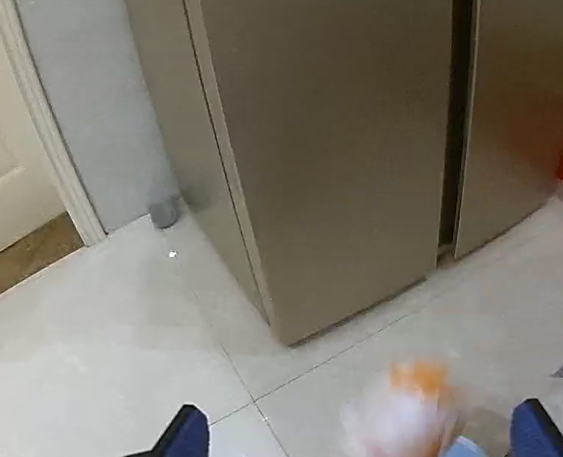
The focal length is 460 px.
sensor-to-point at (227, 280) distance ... 119.8 cm
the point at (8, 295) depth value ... 133.3 cm
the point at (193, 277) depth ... 123.1 cm
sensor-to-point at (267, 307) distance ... 91.4 cm
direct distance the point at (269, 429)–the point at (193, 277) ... 50.8 cm
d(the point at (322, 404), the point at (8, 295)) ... 111.6 cm
